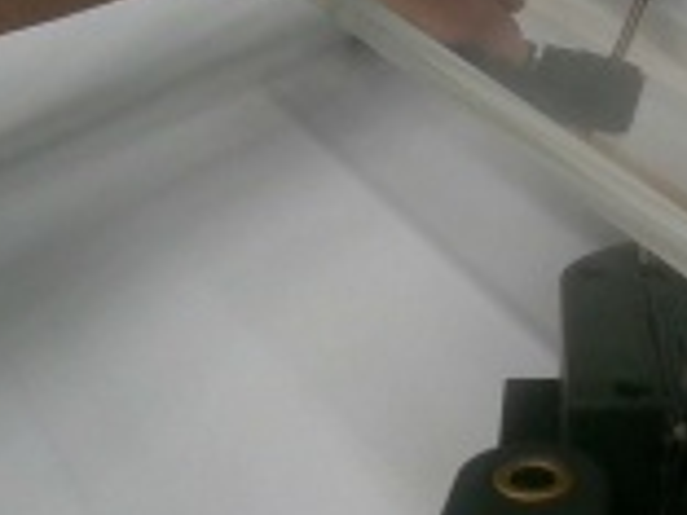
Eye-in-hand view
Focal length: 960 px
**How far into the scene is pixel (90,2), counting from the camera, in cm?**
Approximately 31.1 cm.

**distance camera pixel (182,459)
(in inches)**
It's about 10.4 in away.

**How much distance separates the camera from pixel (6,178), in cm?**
Somewhere near 37.2 cm.

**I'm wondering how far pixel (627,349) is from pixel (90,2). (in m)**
Roughly 0.261 m in a straight line.

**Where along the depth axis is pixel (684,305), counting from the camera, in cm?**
Approximately 9.4 cm.

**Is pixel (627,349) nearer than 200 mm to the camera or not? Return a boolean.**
True

